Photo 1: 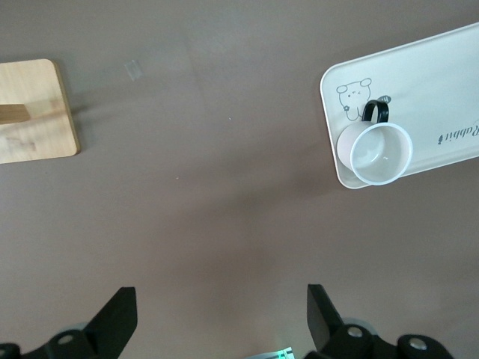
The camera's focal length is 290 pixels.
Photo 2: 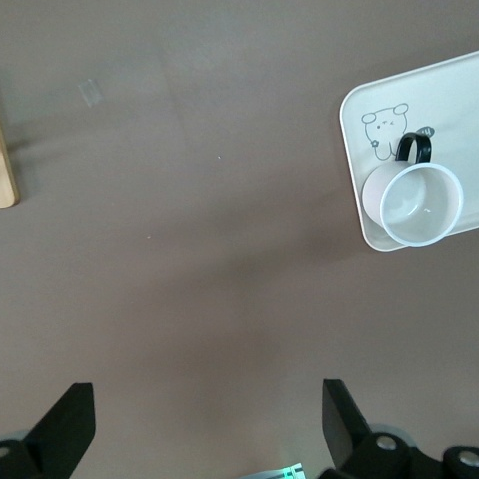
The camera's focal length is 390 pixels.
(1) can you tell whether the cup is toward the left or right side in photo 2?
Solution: right
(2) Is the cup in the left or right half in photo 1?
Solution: right
